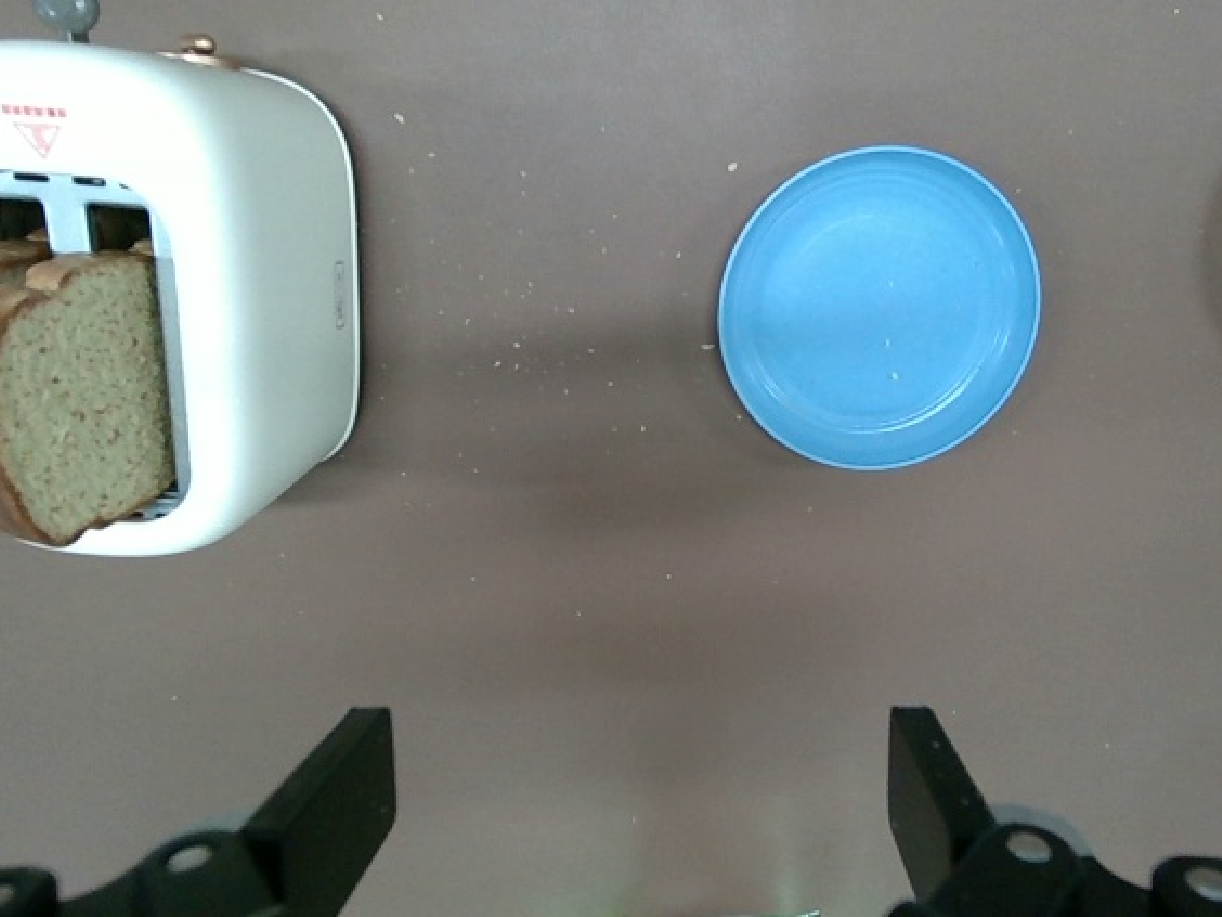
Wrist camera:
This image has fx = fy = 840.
Query: Viewed in portrait after a clockwise quarter-turn, does the toaster lie toward the bottom or top?
Result: top
Query: Does the blue plate at 880,298 fall inside the right half of the frame?
Result: yes
